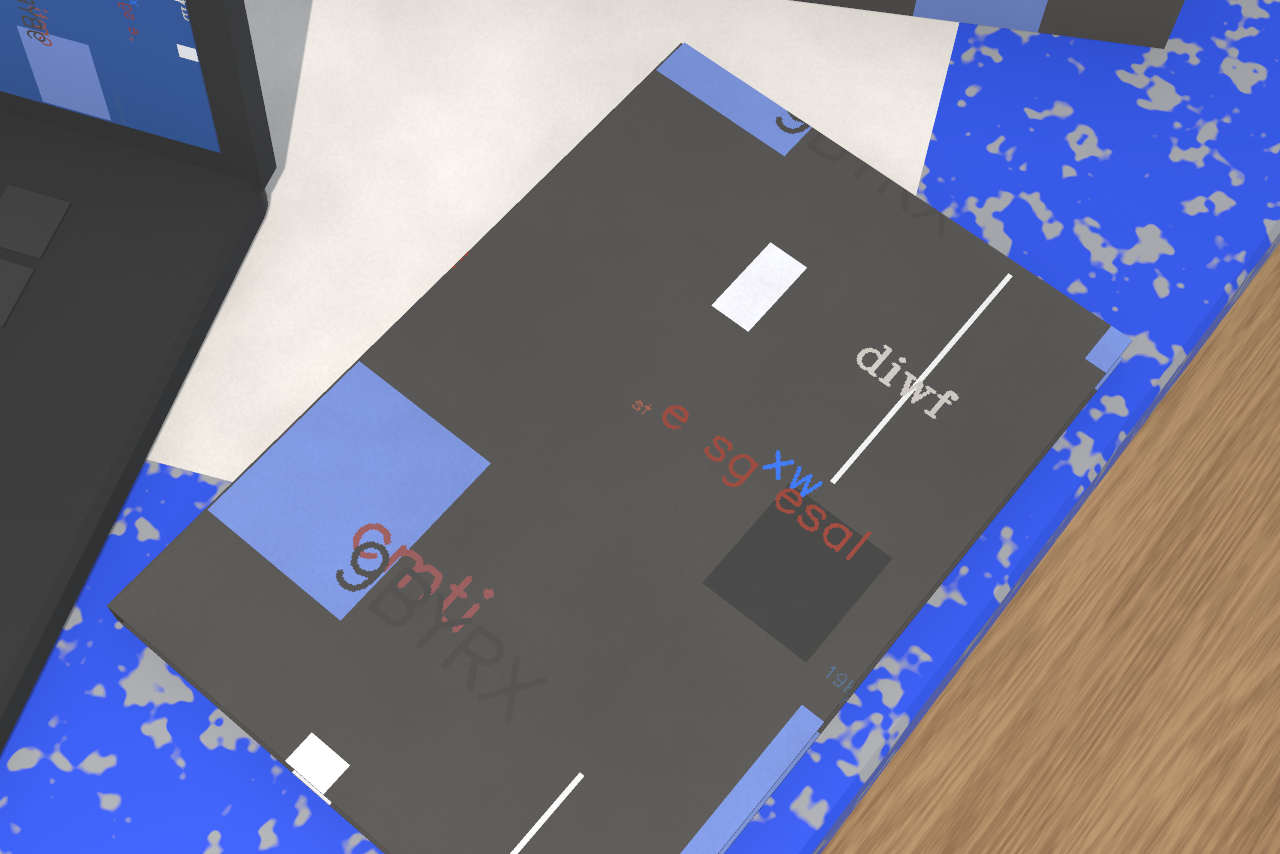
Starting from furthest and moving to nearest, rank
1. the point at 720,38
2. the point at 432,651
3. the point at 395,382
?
the point at 720,38 → the point at 395,382 → the point at 432,651

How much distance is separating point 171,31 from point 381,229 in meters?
0.071

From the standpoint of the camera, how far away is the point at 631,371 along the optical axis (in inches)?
16.05

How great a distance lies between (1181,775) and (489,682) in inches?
32.30

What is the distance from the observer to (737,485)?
395mm

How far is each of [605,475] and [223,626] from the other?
0.287 feet

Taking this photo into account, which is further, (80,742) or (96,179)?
(96,179)

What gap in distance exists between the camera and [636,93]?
0.442 meters

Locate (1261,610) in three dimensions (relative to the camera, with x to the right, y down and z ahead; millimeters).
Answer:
(393, 116, 1143)

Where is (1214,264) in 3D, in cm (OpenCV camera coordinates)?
(13.8, -3.9, 43.3)

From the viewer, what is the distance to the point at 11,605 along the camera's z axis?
37.9 centimetres

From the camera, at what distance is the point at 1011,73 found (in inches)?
18.00

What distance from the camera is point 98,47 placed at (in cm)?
40.2

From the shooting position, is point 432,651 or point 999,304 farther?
point 999,304

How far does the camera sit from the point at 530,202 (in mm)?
427

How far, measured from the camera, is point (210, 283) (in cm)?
41.5

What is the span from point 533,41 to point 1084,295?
5.98 inches

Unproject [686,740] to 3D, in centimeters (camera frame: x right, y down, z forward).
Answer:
(1.0, 6.4, 37.0)

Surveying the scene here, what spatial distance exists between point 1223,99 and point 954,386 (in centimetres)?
11.6

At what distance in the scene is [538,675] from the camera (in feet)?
1.234

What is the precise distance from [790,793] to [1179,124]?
198 millimetres

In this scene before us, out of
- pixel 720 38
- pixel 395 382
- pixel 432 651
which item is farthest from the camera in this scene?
pixel 720 38
